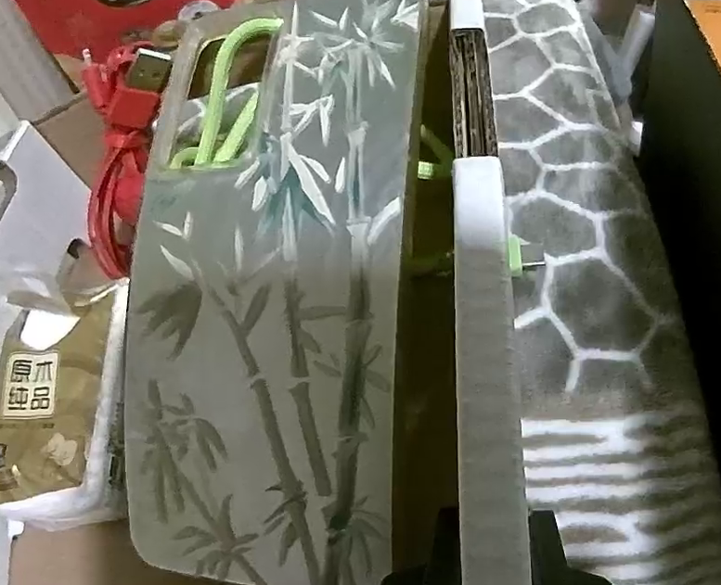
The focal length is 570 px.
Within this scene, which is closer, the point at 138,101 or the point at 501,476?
the point at 501,476

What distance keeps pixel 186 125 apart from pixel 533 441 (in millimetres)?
129

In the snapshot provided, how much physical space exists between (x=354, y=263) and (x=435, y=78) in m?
0.06

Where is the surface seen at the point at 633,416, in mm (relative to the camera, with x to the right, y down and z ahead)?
(69, 31, 132)

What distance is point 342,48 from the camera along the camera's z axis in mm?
146

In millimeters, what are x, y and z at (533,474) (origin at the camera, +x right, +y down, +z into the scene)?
(42, 45, 132)

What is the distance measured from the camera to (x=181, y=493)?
13.1cm

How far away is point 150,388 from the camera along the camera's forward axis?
0.459ft

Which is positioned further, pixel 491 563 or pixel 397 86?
pixel 397 86

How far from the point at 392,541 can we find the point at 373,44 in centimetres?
12.3

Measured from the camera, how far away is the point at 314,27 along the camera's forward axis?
0.15 metres

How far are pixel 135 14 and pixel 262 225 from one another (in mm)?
635

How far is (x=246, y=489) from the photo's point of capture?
0.13 meters

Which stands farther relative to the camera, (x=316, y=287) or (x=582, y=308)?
(x=582, y=308)

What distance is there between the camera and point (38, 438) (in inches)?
5.99

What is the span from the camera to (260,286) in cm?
13.6

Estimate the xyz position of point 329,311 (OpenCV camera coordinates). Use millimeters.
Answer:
(-7, 4, 130)

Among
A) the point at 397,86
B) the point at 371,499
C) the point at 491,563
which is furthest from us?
the point at 397,86

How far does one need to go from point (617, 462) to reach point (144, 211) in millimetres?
143

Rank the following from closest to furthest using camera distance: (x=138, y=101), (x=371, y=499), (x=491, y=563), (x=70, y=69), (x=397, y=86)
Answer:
(x=491, y=563) → (x=371, y=499) → (x=397, y=86) → (x=138, y=101) → (x=70, y=69)

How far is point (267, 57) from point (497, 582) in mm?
142

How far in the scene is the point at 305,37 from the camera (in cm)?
15.1

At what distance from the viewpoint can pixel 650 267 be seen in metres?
0.15
